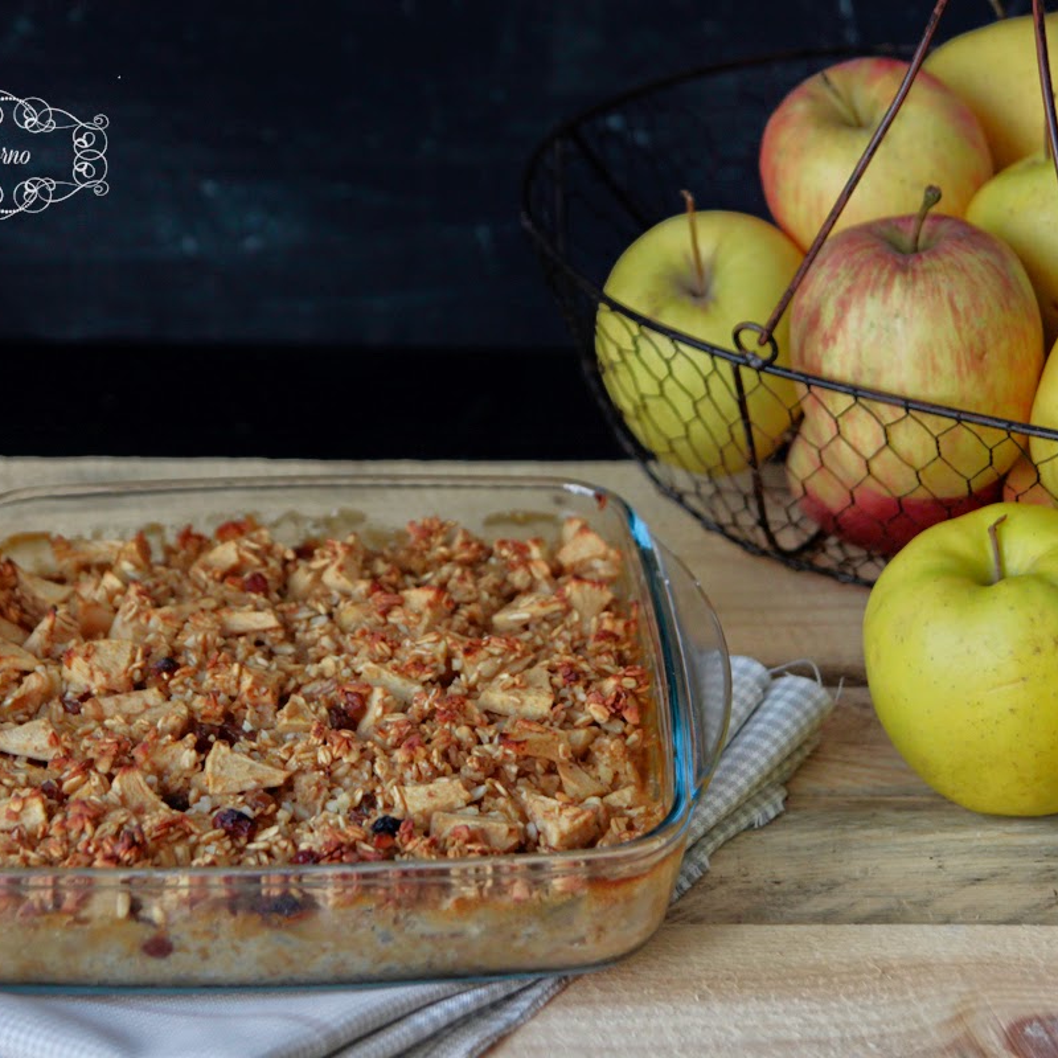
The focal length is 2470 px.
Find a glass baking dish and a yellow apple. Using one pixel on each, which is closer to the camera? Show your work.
Glass baking dish: at (286, 895), depth ≈ 61.7 cm
Yellow apple: at (1004, 652), depth ≈ 68.0 cm
Depths: 61.7 < 68.0
Answer: glass baking dish
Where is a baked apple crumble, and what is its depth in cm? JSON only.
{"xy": [291, 701], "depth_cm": 70.1}
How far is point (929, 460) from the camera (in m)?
0.775
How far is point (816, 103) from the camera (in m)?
0.841
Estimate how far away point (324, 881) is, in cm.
61.4
